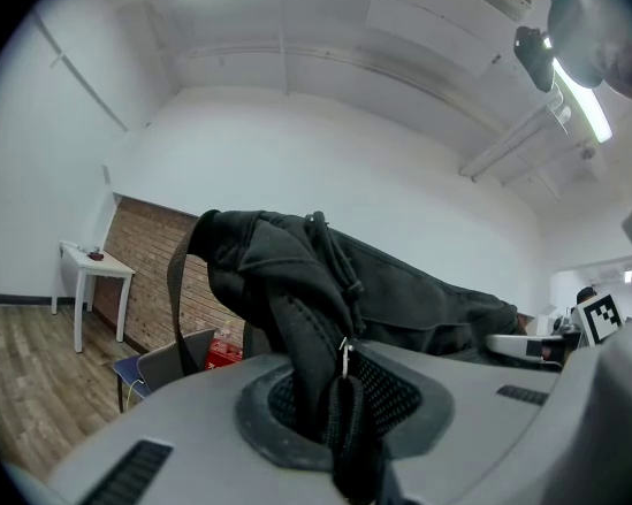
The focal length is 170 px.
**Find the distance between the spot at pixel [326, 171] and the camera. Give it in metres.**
About 1.337 metres

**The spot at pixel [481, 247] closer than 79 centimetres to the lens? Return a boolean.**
False

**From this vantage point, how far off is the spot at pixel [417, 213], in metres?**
About 1.305 metres

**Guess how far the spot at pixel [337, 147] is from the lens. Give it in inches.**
About 54.6 inches

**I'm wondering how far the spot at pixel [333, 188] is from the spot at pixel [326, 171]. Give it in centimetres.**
About 15.9 centimetres

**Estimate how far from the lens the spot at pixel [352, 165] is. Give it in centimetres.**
About 136.0 centimetres

